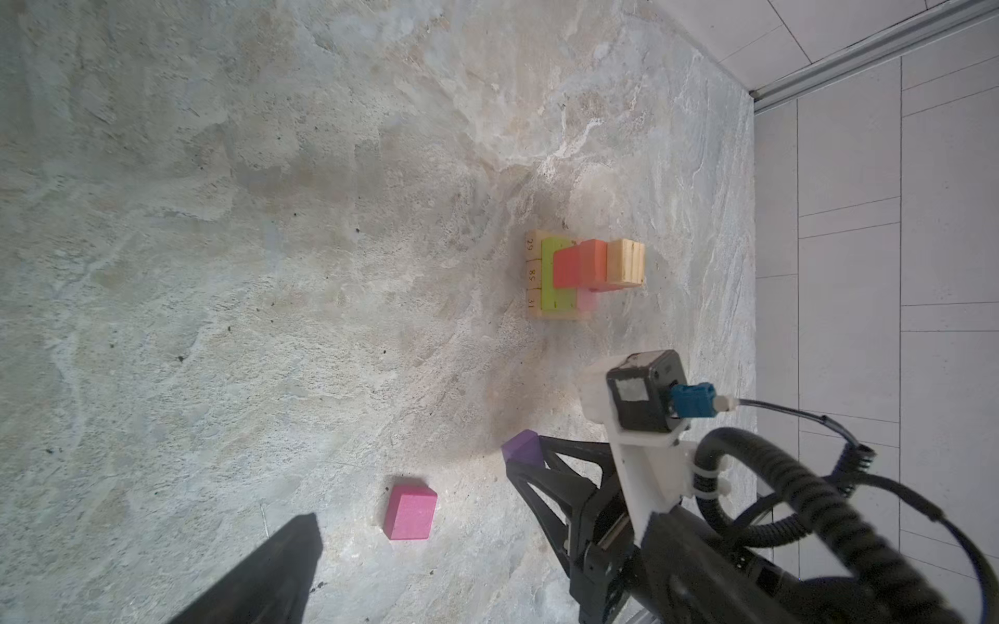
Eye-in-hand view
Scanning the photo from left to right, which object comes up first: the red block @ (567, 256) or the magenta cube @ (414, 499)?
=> the magenta cube
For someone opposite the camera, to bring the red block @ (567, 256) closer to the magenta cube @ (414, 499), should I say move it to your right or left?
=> right
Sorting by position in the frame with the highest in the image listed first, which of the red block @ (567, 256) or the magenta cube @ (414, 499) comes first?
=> the red block
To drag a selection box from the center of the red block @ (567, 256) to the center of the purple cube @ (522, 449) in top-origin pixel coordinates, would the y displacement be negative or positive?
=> positive
